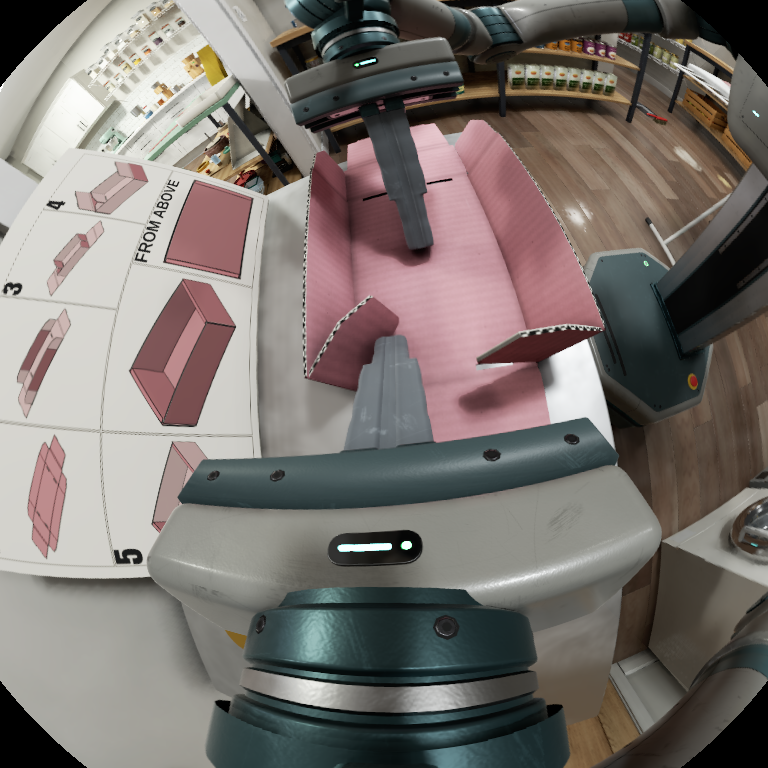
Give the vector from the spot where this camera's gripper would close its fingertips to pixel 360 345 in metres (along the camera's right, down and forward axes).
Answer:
(-0.022, -0.003, -0.014)

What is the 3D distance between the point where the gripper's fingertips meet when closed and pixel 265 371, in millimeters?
127

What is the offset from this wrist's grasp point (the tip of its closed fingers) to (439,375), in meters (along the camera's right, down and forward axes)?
(0.034, 0.017, 0.003)

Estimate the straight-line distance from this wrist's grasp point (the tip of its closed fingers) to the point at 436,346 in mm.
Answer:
34

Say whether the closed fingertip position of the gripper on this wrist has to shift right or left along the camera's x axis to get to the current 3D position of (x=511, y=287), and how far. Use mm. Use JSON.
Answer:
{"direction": "right", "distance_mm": 95}

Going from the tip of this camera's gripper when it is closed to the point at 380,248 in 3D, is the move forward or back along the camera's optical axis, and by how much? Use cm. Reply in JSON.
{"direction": "forward", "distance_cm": 4.1}

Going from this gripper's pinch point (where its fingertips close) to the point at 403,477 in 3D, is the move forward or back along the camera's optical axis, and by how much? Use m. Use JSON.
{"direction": "back", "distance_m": 0.138}

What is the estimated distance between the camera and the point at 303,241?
0.281 m

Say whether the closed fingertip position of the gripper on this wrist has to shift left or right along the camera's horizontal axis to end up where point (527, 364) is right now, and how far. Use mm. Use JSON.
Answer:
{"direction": "right", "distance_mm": 97}

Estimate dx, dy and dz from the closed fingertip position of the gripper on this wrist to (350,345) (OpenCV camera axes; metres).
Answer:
(-0.028, -0.002, -0.021)

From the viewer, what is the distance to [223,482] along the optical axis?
0.247 ft

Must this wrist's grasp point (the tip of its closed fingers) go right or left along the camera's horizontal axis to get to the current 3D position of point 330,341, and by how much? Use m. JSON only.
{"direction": "left", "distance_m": 0.038}

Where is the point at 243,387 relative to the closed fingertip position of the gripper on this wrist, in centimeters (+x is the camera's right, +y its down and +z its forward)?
(-13.1, 2.6, 3.2)

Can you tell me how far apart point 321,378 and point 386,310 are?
0.210ft

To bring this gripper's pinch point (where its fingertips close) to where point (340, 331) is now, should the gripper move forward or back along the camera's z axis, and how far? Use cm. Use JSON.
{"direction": "back", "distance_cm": 3.5}

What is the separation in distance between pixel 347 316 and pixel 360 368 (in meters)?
0.045

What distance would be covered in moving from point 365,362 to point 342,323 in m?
0.044

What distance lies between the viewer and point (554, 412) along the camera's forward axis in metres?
0.184

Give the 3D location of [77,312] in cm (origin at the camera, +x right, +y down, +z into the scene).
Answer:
(-24.7, -5.8, 13.7)

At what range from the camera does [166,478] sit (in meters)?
0.170
